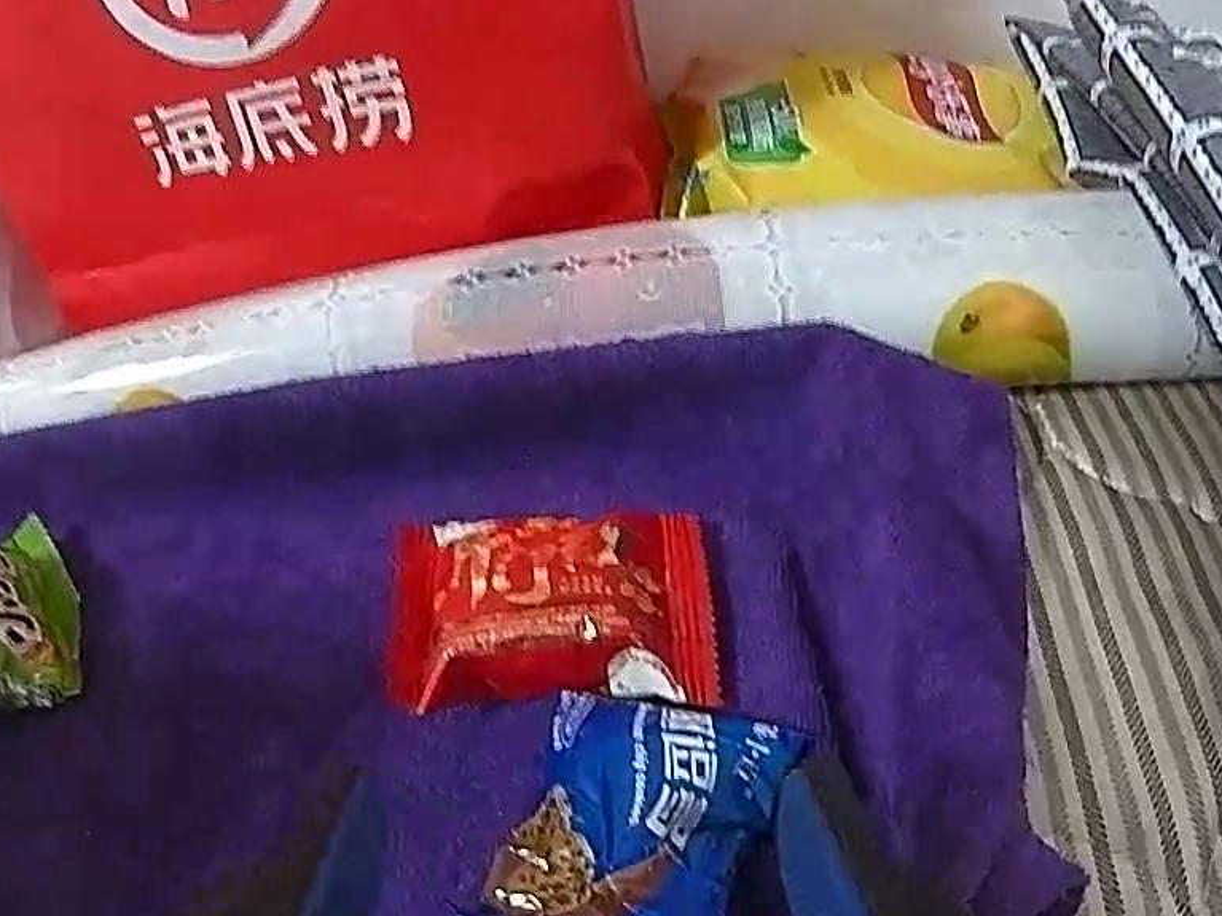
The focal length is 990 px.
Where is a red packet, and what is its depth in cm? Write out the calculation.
Location: (552, 606)
Edges: (393, 617), (715, 608)
Span in pixels = √((715 − 393)² + (617 − 608)²) = 322 px
True span ≈ 7.0 cm
Distance = focal length × true span ÷ span in pixels = 990 × 7.0 ÷ 322 = 21.5 cm
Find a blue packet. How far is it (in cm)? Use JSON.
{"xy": [647, 845], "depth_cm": 16.7}
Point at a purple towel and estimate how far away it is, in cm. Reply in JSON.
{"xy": [217, 638], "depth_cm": 23.7}
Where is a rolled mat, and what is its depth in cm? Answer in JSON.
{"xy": [599, 287], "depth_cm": 25.2}
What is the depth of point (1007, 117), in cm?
30.0
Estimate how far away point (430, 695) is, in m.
0.200
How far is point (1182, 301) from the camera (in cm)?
23.2
